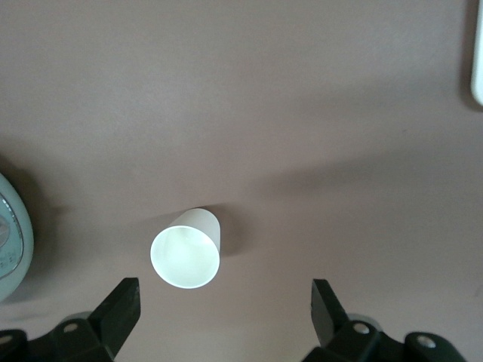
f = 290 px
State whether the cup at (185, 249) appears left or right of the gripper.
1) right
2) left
2)

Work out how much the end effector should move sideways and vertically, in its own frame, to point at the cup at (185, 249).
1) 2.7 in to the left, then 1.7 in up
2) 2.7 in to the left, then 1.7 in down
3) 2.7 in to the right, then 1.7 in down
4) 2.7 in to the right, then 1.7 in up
2)

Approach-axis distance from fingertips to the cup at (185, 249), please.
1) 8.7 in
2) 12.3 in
1)

